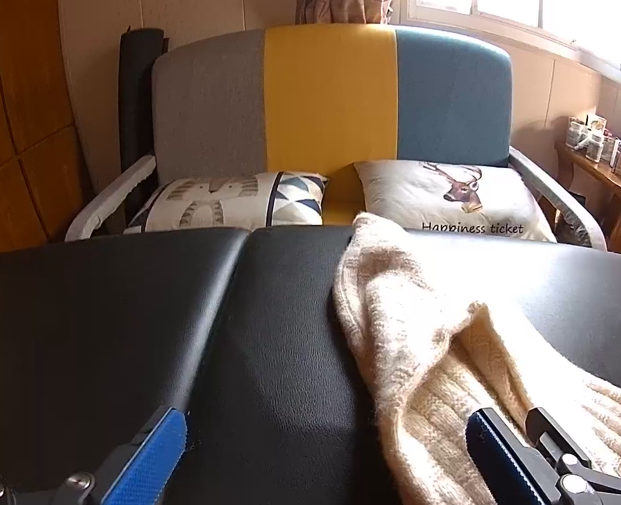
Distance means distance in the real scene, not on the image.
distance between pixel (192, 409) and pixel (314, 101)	86.1 cm
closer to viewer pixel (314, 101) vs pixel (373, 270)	pixel (373, 270)
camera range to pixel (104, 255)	50.2 cm
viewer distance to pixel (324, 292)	39.9 cm
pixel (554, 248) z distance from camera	47.1 cm
